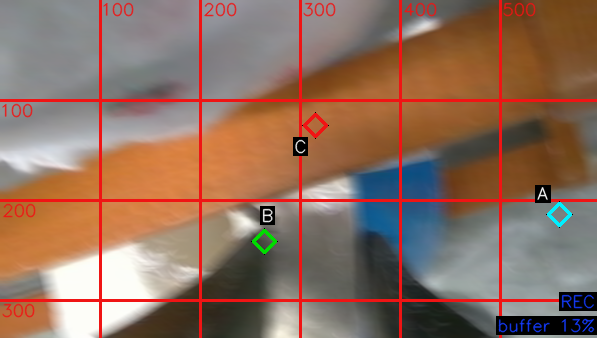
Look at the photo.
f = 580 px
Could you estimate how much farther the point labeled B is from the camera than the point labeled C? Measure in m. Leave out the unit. 0.029
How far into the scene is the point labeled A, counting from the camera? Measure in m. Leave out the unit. 0.244
